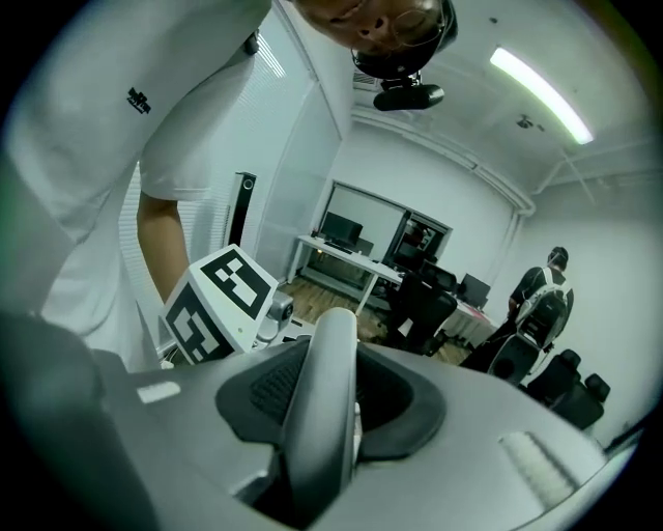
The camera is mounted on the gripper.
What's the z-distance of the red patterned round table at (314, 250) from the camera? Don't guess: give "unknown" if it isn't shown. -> unknown
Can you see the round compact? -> no
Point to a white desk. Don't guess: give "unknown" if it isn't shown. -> (364, 262)
